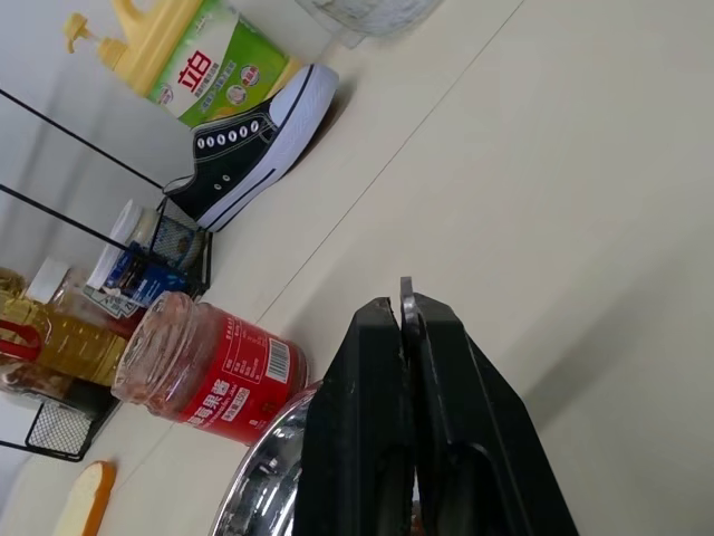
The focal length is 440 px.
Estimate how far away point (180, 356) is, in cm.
19.4
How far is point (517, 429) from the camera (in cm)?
6.3
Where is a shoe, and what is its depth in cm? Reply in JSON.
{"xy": [243, 151], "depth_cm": 45.5}
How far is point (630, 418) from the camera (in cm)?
10.7
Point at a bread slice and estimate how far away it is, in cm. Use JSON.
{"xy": [80, 519], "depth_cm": 38.5}
